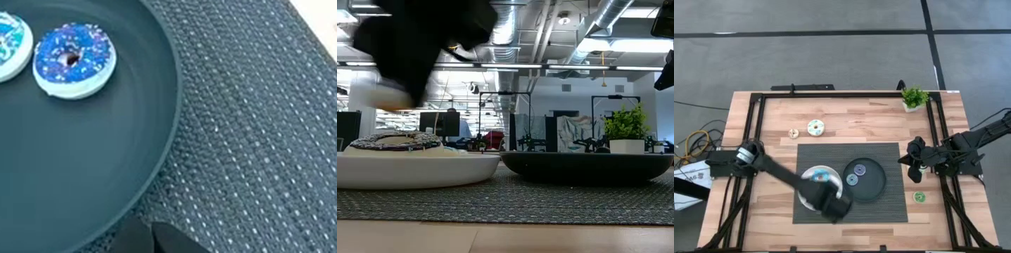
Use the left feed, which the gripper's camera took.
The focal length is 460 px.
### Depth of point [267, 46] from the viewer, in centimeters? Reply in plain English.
Measured from the camera, point [267, 46] is 28.8 cm away.

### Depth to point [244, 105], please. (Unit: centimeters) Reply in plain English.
Point [244, 105] lies at roughly 27.1 cm from the camera.

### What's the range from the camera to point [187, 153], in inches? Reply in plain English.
The camera is separated from point [187, 153] by 10.2 in.

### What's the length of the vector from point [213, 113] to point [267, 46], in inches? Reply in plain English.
A string stretched from point [213, 113] to point [267, 46] would measure 2.1 in.

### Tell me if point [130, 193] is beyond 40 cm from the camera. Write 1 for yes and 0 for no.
0

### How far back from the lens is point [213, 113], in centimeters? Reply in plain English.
The estimated depth of point [213, 113] from the camera is 27.0 cm.

